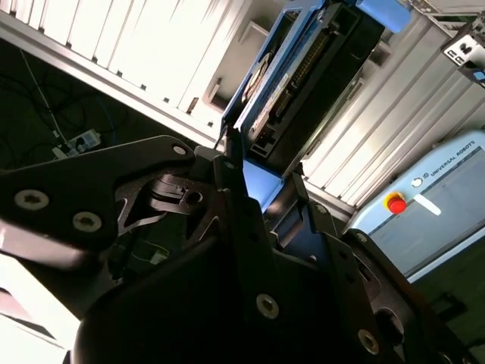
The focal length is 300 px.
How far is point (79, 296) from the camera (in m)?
0.062
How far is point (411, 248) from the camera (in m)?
0.586
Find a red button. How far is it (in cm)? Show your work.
Pixel: (396, 205)
Edges: (390, 198), (403, 211)
Size in pixels = √((403 - 390)² + (211 - 198)²) = 18 px
Physical size ≈ 3.0 cm
Distance = focal length · physical size / size in pixels = 300 · 3.0 / 18 = 50.0 cm
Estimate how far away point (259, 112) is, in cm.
13.8
